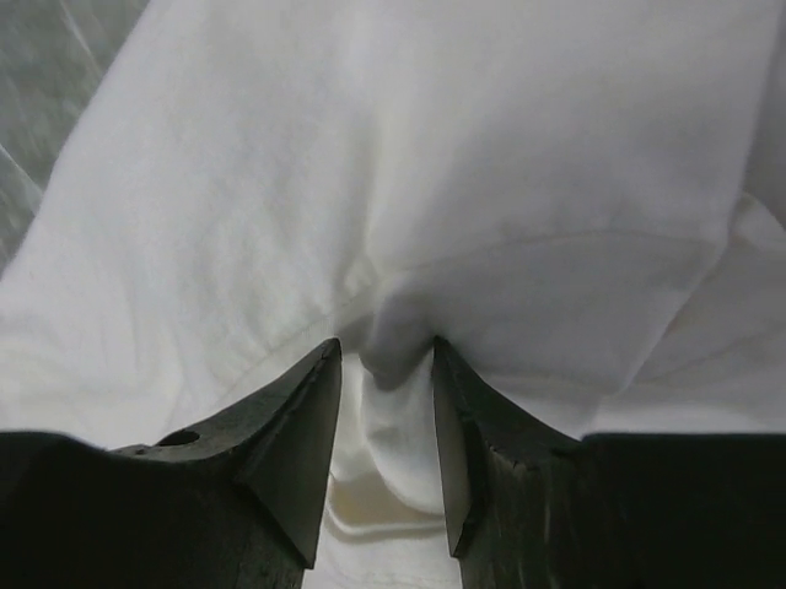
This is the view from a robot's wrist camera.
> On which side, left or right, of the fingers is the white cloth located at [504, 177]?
right
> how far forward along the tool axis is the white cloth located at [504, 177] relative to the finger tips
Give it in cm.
1.5 cm more.
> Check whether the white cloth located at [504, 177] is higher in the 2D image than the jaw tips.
Yes.
